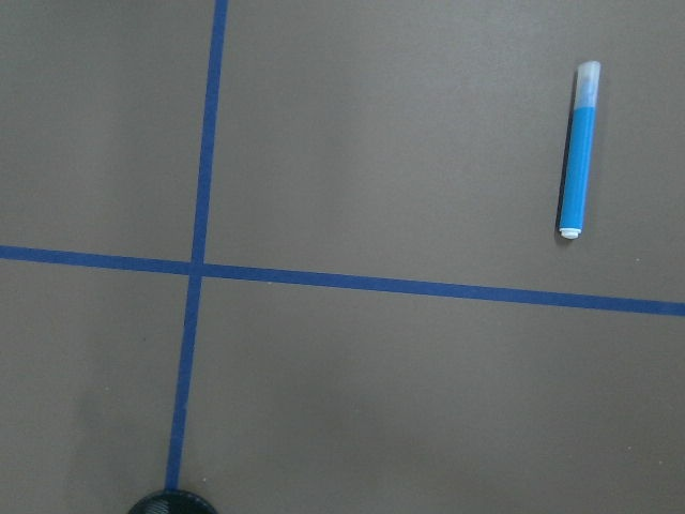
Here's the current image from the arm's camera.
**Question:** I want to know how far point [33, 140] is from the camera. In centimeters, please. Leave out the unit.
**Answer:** 39.1

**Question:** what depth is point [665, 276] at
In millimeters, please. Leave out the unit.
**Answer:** 373

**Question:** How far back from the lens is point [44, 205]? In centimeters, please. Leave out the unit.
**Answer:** 38.7

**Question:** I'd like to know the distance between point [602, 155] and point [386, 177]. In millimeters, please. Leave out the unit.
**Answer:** 166

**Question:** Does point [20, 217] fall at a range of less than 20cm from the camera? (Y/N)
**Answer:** N.

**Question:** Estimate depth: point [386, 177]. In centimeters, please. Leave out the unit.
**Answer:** 38.2

